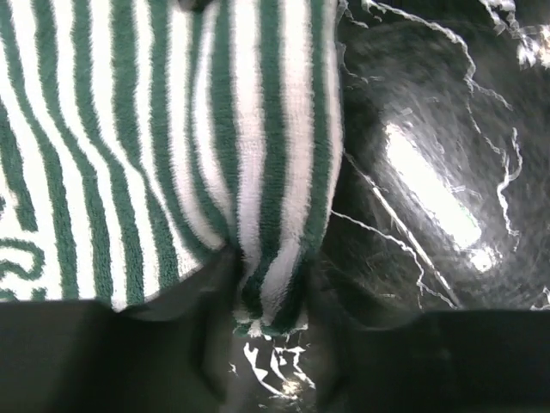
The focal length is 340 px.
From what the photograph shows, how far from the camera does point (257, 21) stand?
112 millimetres

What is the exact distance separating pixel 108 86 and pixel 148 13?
32 mm

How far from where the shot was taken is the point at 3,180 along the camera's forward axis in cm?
15.0

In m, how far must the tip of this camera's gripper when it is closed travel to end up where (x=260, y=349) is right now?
0.061

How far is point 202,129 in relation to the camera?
0.122m

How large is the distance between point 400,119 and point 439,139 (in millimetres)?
18

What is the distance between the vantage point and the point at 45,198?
15.1 centimetres

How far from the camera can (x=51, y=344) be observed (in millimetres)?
31

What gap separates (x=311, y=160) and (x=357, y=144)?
1.52 inches

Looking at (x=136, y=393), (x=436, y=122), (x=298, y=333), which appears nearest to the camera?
(x=136, y=393)

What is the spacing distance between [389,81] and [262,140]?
2.53 inches

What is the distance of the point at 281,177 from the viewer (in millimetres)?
119

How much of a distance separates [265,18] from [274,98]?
0.088 feet

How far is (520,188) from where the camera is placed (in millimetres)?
137

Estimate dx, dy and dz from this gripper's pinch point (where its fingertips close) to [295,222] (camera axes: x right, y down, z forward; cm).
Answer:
(0.9, -1.5, -2.9)

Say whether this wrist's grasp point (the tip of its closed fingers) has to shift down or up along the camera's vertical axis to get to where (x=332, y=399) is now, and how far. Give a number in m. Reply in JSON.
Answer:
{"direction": "down", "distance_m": 0.018}

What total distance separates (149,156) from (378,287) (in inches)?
4.62

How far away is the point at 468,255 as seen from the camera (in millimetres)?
147

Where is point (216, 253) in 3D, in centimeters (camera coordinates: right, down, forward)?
(-2.3, 1.6, 12.6)

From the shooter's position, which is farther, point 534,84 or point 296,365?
point 296,365

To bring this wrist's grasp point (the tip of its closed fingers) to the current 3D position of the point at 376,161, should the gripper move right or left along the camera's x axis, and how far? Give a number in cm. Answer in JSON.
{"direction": "right", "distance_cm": 4.6}

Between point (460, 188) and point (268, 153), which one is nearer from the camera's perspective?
point (268, 153)

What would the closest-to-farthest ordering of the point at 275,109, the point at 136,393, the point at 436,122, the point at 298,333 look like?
1. the point at 136,393
2. the point at 275,109
3. the point at 436,122
4. the point at 298,333

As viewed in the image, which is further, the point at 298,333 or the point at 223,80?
the point at 298,333

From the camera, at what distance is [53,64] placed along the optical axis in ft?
0.443

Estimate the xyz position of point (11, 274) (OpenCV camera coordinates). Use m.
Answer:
(-0.125, 0.031, 0.157)

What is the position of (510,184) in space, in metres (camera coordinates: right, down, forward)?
(0.097, -0.010, 0.138)
